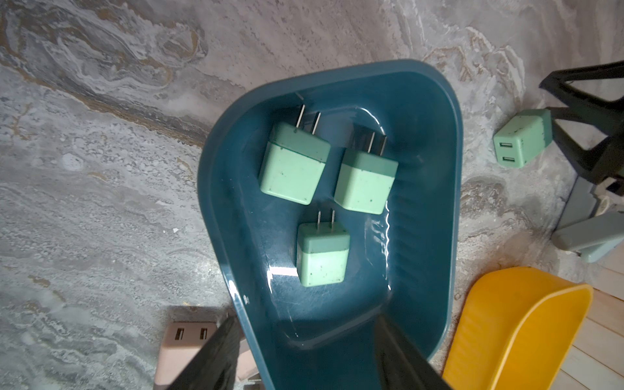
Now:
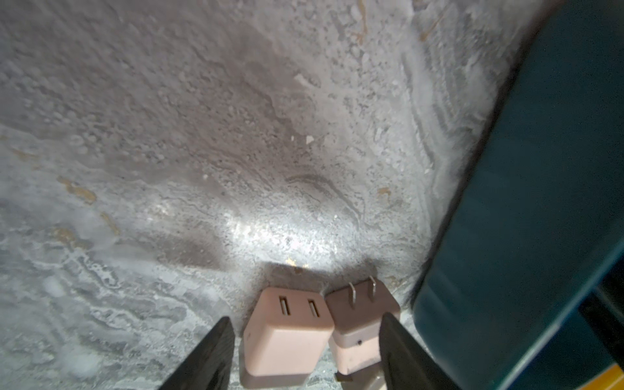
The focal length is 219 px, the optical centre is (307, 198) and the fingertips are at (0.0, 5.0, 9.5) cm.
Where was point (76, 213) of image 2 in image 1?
[39, 293]
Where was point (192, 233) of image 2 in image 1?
[111, 294]
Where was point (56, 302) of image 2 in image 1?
[29, 348]
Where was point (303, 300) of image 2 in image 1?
[197, 329]
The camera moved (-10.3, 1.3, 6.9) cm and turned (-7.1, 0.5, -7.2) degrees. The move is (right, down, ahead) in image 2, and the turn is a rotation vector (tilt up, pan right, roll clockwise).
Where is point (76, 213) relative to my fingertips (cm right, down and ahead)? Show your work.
In image 1: (39, 293)
Lens distortion: small, but non-square pixels can throw off triangulation
Depth by eye ≈ 8.2 cm
Right of the camera = (x − centre x) × depth / focal length = (76 − 307) × 8.2 / 219 = -8.6 cm
Down from the camera = (y − centre y) × depth / focal length = (213 − 198) × 8.2 / 219 = 0.6 cm
From the fingertips = (right, down, depth) − fingertips = (-8.6, 0.6, 8.2) − (0.0, 5.0, 9.5) = (-8.6, -4.4, -1.3) cm
Between the fingers? no
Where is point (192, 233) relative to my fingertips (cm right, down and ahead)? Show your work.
In image 1: (111, 294)
Lens distortion: small
Corrected for the turn = (111, 294) rotated by (7.1, -0.5, 7.2) degrees = (107, 240)
Shift in x = 107 − 192 = -85 px
Pixels from centre = 107 − 307 = -200 px
Depth = (focal length × move right − pixels from centre × move ahead) / shift = (219 × (-10.3) − (-200) × 6.9) / (-85) = (-2255.7 − (-1380)) / (-85) = -875.7 / (-85) = 10.3 cm
Right of the camera ≈ -5.3 cm
Down from the camera ≈ 1.5 cm
From the fingertips = (right, down, depth) − fingertips = (-5.3, 1.5, 10.3) − (0.0, 5.0, 9.5) = (-5.3, -3.5, 0.8) cm
Between the fingers? no
